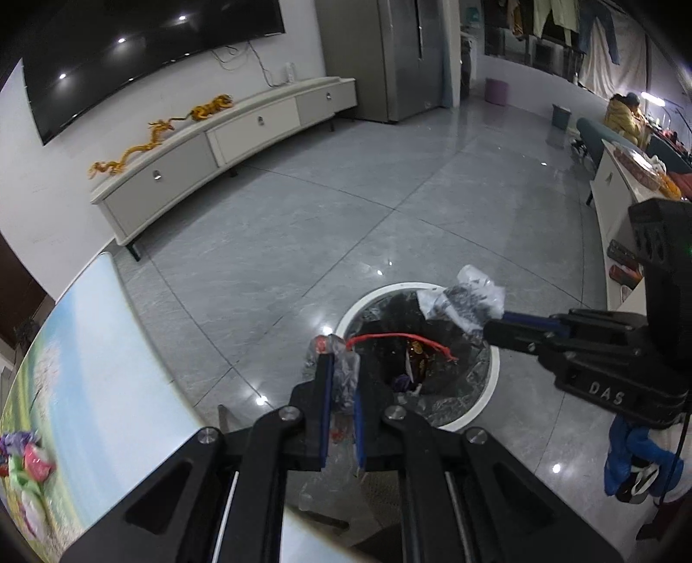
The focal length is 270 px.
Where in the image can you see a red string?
(402, 337)

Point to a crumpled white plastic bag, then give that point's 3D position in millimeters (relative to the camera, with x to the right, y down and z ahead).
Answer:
(466, 299), at (89, 6, 176)

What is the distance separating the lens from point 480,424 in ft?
1.62

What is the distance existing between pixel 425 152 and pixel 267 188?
904 millimetres

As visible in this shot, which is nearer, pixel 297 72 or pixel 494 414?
pixel 494 414

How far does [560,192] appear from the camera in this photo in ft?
3.41

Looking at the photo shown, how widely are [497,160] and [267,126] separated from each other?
1.37 meters

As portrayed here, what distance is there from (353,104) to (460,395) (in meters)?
2.03

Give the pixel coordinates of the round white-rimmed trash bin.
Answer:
(490, 381)

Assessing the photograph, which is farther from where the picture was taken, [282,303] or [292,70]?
[292,70]

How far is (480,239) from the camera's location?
0.85m

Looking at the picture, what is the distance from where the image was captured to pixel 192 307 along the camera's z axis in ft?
2.64

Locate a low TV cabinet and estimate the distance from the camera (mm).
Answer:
(225, 143), 1122 mm

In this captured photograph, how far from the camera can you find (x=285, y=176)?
4.193 ft

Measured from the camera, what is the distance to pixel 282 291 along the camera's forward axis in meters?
0.80

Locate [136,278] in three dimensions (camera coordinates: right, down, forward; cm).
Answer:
(-94.5, -6.2, 95.2)

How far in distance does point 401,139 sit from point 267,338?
4.779 ft

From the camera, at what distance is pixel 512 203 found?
97.4cm

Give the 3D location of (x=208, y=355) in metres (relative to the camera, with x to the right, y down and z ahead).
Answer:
(-0.388, 0.185, 0.685)

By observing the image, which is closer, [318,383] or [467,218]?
[318,383]

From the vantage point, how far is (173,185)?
1.02 m
